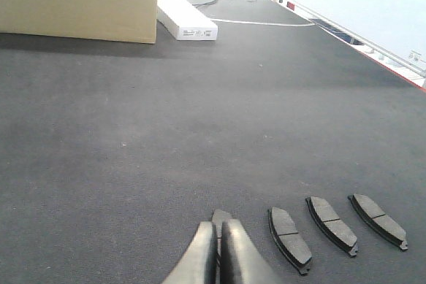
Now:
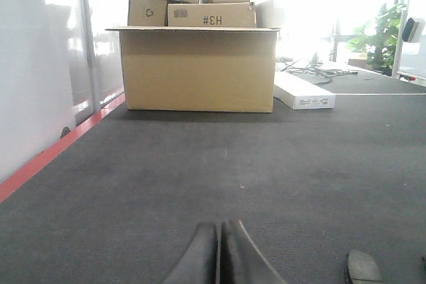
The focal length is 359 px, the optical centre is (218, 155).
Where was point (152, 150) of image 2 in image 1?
[21, 95]
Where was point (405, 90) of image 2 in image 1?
[281, 20]
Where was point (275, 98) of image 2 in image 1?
[158, 24]
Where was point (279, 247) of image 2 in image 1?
[157, 210]
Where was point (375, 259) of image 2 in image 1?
[234, 215]
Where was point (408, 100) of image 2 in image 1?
[282, 33]
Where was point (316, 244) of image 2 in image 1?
[189, 205]
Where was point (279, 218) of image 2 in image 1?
[158, 179]
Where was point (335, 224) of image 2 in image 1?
[206, 182]
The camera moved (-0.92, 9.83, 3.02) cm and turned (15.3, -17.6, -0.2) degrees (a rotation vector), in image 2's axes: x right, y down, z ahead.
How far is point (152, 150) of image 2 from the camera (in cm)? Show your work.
Match in image 1: (21, 95)
Lens distortion: small
Without the rotation = (21, 95) rotated by (-15.3, 17.6, 0.2) degrees = (149, 193)
Shift in y = 193 - 150 = 43 px
Pixels from centre = 193 - 155 = 38 px
Depth = (focal length × move down - pixels from centre × move ahead) / shift = (359 × 9.83 - 38 × 3.02) / 43 = (3528.97 - 114.76) / 43 = 3414.21 / 43 = 79.4 cm
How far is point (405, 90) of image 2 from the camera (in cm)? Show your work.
Match in image 1: (281, 20)
Lens distortion: small
Without the rotation = (281, 20) rotated by (-15.3, 17.6, 0.2) degrees = (398, 114)
Shift in y = 114 - 90 = 24 px
Pixels from centre = 114 - 155 = -41 px
Depth = (focal length × move down - pixels from centre × move ahead) / shift = (359 × 9.83 - (-41) × 3.02) / 24 = (3528.97 - (-123.82)) / 24 = 3652.79 / 24 = 152.2 cm
